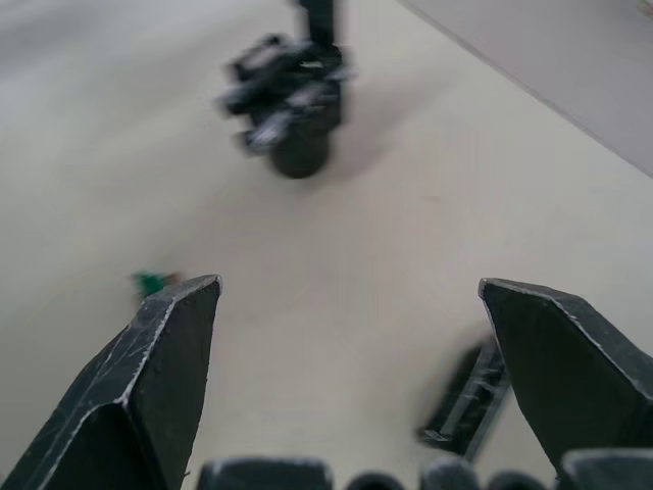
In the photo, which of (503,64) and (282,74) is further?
(503,64)

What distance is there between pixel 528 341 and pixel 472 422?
0.127 meters

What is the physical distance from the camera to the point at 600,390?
0.211 feet

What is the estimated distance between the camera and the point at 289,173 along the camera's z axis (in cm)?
25.5

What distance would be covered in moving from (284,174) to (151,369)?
0.204 m

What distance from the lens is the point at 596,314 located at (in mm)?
72

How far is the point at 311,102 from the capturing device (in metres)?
0.214

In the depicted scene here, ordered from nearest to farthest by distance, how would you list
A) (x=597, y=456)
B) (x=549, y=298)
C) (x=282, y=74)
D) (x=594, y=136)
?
(x=597, y=456), (x=549, y=298), (x=282, y=74), (x=594, y=136)

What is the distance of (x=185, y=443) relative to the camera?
0.242 ft

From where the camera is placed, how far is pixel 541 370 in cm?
7.8

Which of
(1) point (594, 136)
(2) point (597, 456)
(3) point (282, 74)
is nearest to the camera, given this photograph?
(2) point (597, 456)

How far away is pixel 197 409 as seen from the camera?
81mm

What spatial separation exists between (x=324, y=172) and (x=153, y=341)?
0.204 meters

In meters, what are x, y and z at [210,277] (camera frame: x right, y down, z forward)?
(-0.030, 0.009, 0.101)

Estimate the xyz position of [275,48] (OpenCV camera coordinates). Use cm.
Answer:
(-2.9, -10.5, 21.6)

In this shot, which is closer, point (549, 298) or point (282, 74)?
point (549, 298)

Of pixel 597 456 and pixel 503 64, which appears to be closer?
pixel 597 456

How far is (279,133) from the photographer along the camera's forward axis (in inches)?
8.33

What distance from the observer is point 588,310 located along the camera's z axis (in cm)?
7.3

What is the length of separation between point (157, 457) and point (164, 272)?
0.186 metres

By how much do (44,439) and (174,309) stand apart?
2.7 centimetres

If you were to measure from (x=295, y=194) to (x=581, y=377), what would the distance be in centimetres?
20.4

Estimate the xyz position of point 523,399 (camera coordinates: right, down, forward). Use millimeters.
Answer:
(42, 34, 85)
